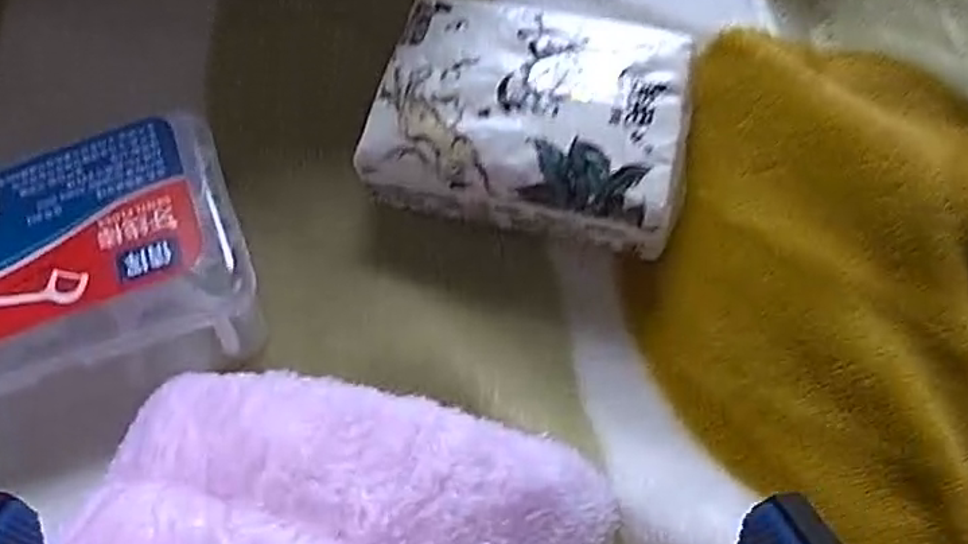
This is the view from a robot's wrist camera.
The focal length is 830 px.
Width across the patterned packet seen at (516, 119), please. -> Looks like 6.1 centimetres.
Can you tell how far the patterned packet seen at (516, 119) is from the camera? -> The depth is 15.5 centimetres.
